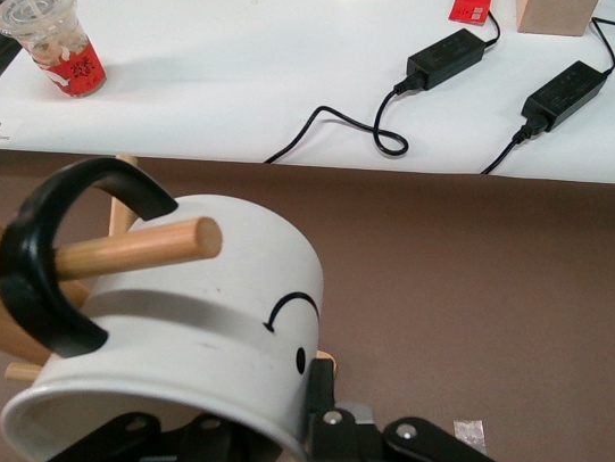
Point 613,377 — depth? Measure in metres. Maybe 0.38 metres.
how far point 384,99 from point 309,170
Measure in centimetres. 16 centimetres or so.
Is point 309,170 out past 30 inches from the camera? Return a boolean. false
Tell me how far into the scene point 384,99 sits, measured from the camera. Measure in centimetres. Maybe 59 centimetres.
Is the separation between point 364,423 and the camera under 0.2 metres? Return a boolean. true
